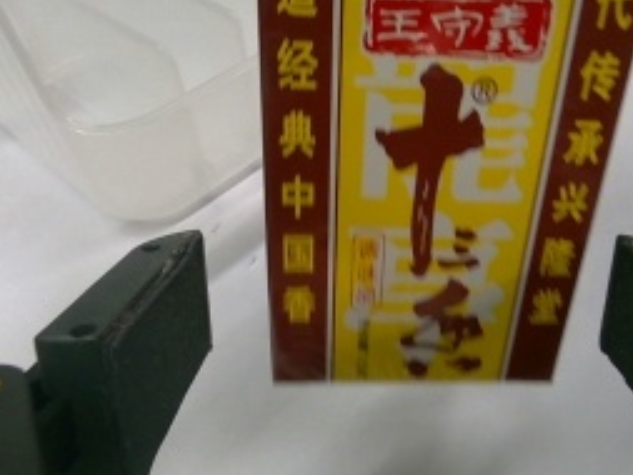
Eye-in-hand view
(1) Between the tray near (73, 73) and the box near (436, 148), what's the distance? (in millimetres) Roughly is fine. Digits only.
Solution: 196
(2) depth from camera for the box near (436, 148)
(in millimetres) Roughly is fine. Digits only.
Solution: 92
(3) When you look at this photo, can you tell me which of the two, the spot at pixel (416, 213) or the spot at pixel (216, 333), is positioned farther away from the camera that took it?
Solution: spot at pixel (216, 333)
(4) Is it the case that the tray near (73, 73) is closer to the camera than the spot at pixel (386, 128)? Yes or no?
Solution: No
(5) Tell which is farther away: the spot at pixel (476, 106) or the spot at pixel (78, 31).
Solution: spot at pixel (78, 31)
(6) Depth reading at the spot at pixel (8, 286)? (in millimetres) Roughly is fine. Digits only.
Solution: 191
